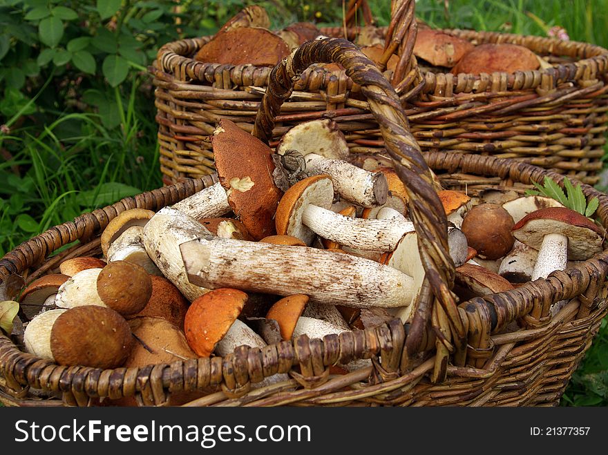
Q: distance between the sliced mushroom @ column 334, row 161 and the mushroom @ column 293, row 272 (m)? Approximately 0.136m
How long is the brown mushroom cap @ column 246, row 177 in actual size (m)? Approximately 0.085m
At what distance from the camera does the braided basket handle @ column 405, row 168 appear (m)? Approximately 0.515m
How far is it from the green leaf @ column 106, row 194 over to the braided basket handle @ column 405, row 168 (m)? Approximately 0.451m
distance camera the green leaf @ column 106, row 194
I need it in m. Approximately 0.887m
